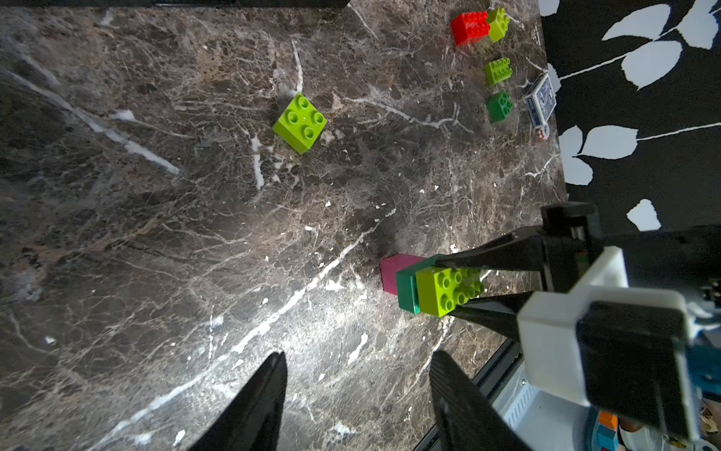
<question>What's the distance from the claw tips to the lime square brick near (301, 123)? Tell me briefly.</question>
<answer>My estimate: 6.7 inches.</answer>
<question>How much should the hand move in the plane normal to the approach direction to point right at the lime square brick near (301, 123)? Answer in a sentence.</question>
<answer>It's 1.7 inches to the left and 2.4 inches up.</answer>
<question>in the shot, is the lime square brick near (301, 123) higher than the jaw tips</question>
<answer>Yes.</answer>
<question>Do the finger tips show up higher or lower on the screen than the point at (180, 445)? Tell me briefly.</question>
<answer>The finger tips are higher in the photo.</answer>
